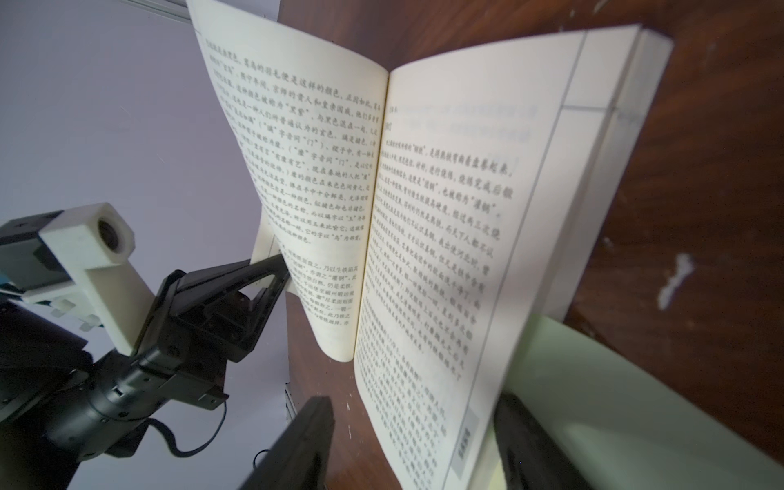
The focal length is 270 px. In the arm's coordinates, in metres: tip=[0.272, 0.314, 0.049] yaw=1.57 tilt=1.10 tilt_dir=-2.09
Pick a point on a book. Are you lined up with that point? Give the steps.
Book: pixel (437, 176)
Going straight down, the gripper lands at: (472, 384)
Offset right in the picture ≈ -0.017 m
Offset up in the picture ≈ 0.080 m
Picture right, in the arm's axes = (cos(yaw), sin(yaw)) = (cos(1.57), sin(1.57)) = (0.001, 1.000)
Picture up, in the arm's axes = (-sin(yaw), cos(yaw)) = (-1.000, 0.001)
Move = offset right × picture right + offset up × picture up = -0.017 × (0.001, 1.000) + 0.080 × (-1.000, 0.001) = (-0.080, -0.017) m
Target = tip + move = (0.272, 0.314) + (-0.080, -0.017) = (0.192, 0.297) m
Length of the move = √((-0.080)² + (-0.017)²) = 0.082 m
Lined up (within 0.02 m)? 0.082 ≥ 0.02, so no
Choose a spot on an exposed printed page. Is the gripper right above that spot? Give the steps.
Exposed printed page: pixel (488, 145)
Going straight down, the gripper lands at: (472, 384)
Offset right in the picture ≈ 0.011 m
Offset up in the picture ≈ 0.084 m
Picture right, in the arm's axes = (cos(yaw), sin(yaw)) = (cos(1.57), sin(1.57)) = (0.001, 1.000)
Picture up, in the arm's axes = (-sin(yaw), cos(yaw)) = (-1.000, 0.001)
Move = offset right × picture right + offset up × picture up = 0.011 × (0.001, 1.000) + 0.084 × (-1.000, 0.001) = (-0.084, 0.011) m
Target = tip + move = (0.272, 0.314) + (-0.084, 0.011) = (0.188, 0.325) m
Length of the move = √((-0.084)² + 0.011²) = 0.085 m
Lined up (within 0.02 m)? 0.085 ≥ 0.02, so no
